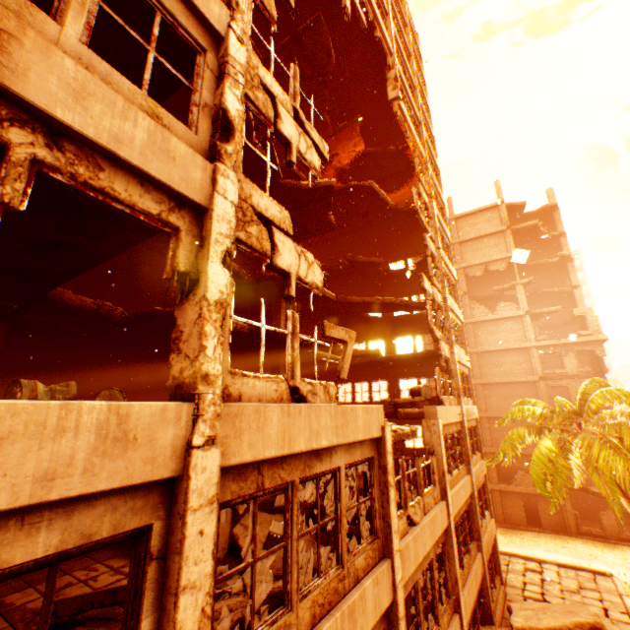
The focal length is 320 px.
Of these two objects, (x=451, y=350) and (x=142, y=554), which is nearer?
(x=142, y=554)

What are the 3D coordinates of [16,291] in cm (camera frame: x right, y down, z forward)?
(-684, -53, 721)

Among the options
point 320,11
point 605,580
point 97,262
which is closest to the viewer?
point 97,262

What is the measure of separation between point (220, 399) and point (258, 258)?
2282mm

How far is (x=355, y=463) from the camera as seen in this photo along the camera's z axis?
20.5 feet

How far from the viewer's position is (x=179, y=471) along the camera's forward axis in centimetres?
304

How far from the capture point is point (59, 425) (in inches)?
92.1

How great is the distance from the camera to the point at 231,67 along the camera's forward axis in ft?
15.6

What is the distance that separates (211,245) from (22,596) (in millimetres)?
6959

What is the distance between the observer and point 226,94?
4.49 metres

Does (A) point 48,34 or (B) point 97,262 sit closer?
(A) point 48,34

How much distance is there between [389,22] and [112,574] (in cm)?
2471

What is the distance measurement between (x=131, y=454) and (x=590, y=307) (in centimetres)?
3614

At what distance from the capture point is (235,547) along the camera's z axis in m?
6.39

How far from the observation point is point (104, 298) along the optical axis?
16.4 meters

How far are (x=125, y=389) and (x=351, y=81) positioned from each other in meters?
21.0

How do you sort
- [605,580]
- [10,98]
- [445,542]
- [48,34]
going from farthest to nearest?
[605,580]
[445,542]
[48,34]
[10,98]

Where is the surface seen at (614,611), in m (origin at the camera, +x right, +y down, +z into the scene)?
(14.18, 14.04, 14.90)

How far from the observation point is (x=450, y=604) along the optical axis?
938 centimetres

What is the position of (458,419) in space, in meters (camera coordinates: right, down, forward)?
(6.48, 4.74, 14.25)

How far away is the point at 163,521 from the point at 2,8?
14.8 ft

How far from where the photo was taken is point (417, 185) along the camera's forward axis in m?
16.8

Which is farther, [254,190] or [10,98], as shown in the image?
[254,190]
